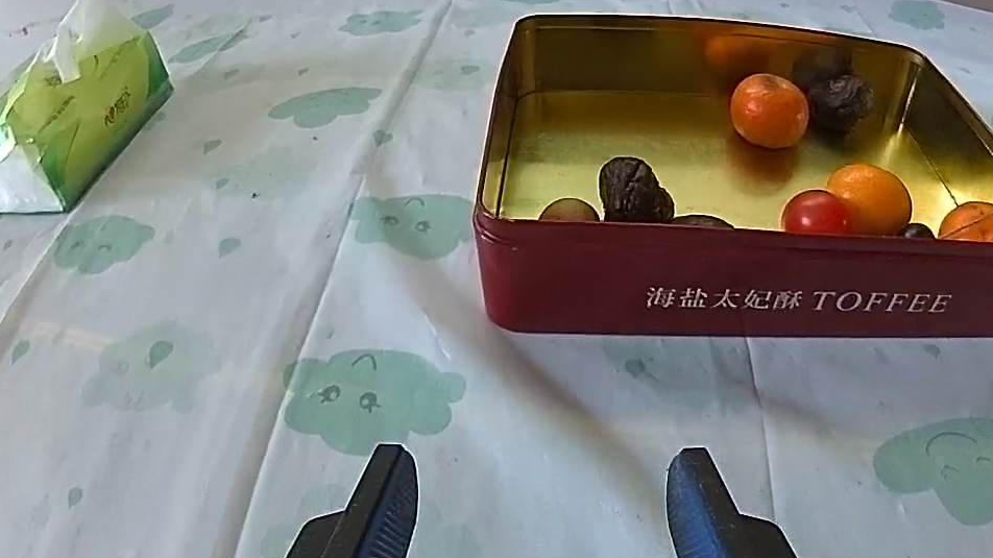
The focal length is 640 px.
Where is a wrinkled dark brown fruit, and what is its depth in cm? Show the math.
Pixel: (630, 193)
Endpoints: (600, 189), (663, 189)
Span in the image = 663 - 600 = 63 px
Physical span: about 2.5 cm
Depth = focal length * physical span / span in the image = 640 * 2.5 / 63 = 25.4 cm
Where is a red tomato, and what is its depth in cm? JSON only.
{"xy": [816, 212], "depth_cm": 24.3}
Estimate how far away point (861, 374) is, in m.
0.218
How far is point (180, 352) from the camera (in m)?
0.233
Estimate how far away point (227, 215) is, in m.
0.291
